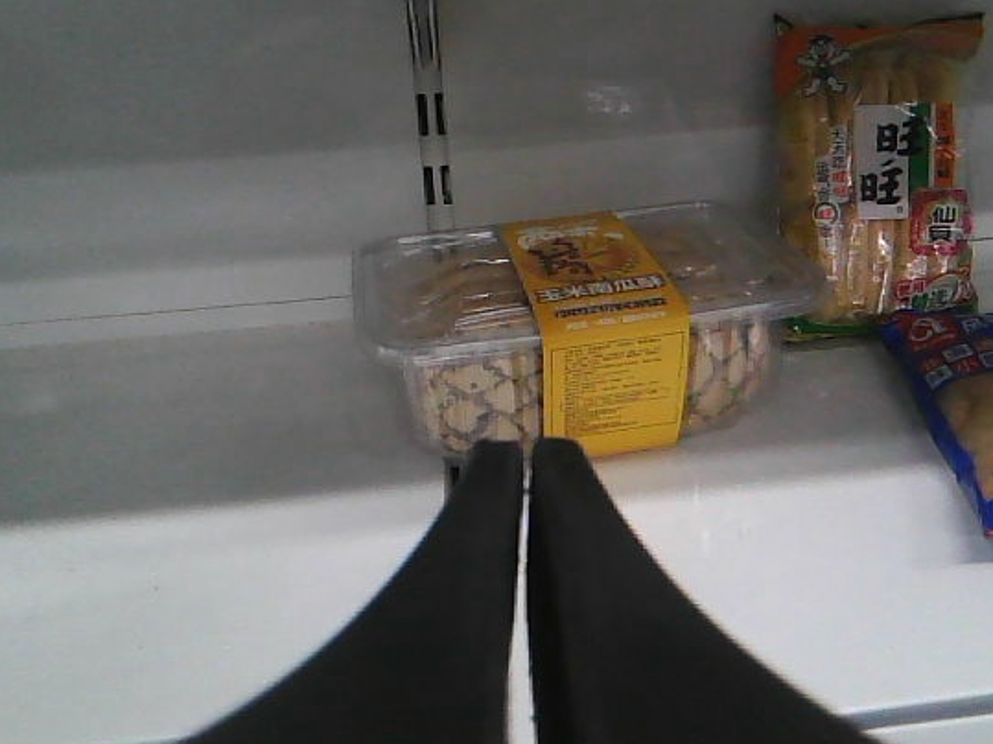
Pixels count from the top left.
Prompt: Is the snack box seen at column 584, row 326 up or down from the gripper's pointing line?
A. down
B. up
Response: A.

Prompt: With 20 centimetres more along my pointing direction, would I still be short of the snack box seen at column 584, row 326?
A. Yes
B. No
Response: A.

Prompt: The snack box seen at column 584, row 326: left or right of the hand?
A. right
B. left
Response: A.

